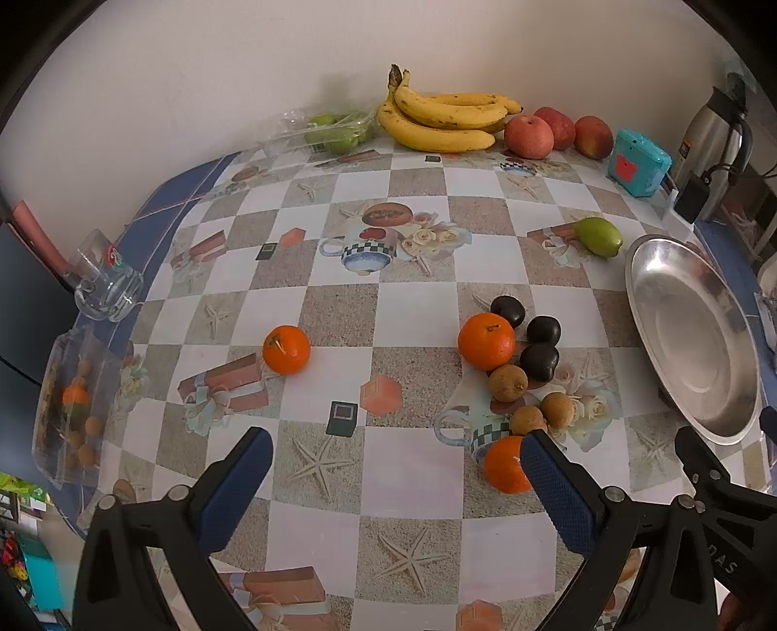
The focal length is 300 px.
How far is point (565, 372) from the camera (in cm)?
20.0
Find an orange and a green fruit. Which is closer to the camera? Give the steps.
Orange: pixel (486, 338), depth ≈ 18.5 cm
Green fruit: pixel (597, 233), depth ≈ 22.6 cm
Compare the depths: 18.5 < 22.6
Closer: orange
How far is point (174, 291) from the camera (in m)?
0.28
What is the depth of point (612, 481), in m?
0.16
